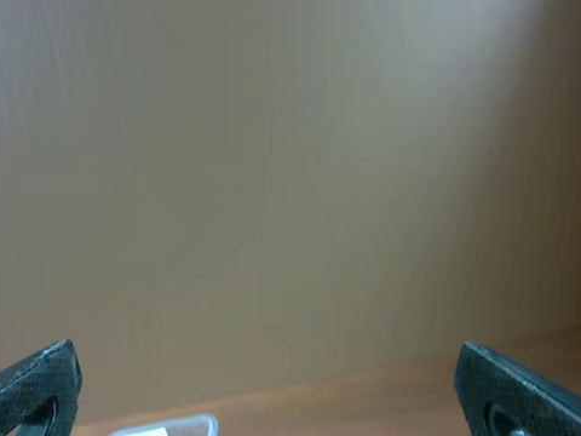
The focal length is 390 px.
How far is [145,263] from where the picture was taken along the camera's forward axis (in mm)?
615

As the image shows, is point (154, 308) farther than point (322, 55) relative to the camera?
Yes

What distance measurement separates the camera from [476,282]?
0.630m

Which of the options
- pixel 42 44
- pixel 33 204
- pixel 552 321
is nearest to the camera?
pixel 42 44

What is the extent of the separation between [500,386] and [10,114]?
2.304 feet

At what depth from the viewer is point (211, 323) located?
2.071ft

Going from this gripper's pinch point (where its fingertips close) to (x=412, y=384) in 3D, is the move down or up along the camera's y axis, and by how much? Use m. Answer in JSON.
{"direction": "down", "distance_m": 0.216}

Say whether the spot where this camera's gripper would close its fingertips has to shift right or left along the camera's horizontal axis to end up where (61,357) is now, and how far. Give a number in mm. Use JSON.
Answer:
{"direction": "left", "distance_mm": 47}

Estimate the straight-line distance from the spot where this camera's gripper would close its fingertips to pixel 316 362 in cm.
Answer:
58.6

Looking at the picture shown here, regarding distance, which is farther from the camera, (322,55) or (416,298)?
(416,298)

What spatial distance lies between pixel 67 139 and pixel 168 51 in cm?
20.5

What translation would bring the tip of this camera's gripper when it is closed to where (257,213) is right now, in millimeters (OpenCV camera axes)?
(-49, -41, 514)

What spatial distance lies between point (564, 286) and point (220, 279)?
0.547 meters

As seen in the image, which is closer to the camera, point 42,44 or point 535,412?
point 535,412

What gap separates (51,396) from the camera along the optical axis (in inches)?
3.15

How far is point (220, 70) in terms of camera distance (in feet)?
1.878

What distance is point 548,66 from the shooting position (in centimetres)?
58.9

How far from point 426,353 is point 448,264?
5.89 inches

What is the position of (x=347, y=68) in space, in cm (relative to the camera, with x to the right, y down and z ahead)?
(8.4, -22.1, 58.0)

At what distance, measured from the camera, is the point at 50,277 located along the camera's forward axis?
614mm

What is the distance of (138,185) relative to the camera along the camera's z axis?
597 mm

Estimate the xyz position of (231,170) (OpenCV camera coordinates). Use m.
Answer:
(-0.090, -0.073, 0.598)

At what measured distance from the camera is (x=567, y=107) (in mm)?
598

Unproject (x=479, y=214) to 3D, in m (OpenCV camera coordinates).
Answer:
(0.294, -0.005, 0.616)

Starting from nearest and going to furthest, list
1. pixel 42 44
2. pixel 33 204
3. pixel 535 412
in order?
pixel 535 412
pixel 42 44
pixel 33 204

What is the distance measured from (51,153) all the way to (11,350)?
33.5 cm

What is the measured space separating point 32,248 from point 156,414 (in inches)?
13.32
